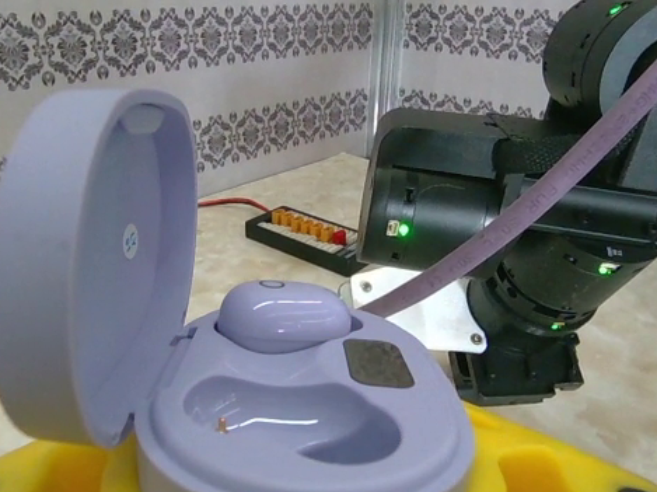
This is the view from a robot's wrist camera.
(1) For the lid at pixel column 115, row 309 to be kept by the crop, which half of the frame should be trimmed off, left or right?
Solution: right
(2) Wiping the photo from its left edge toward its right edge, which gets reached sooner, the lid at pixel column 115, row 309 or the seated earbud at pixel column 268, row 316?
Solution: the lid
